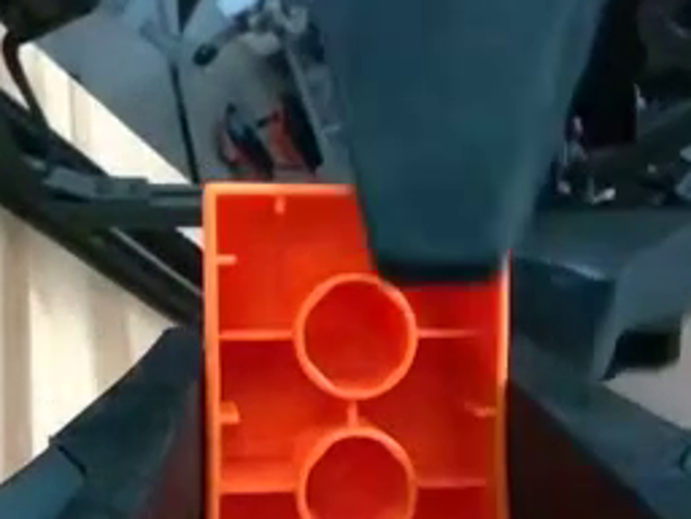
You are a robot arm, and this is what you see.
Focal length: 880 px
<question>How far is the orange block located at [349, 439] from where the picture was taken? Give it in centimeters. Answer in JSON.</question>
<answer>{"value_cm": 9.4}</answer>
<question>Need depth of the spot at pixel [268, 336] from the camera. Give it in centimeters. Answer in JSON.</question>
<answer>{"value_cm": 9.3}</answer>
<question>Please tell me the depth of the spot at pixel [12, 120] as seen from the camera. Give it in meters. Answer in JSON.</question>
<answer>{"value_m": 0.494}</answer>
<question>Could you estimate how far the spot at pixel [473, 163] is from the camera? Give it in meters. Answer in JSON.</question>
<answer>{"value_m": 0.083}</answer>
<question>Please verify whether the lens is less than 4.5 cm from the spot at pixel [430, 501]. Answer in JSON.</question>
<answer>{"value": false}</answer>
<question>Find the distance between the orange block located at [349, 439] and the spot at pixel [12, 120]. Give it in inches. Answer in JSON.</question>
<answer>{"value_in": 18.0}</answer>
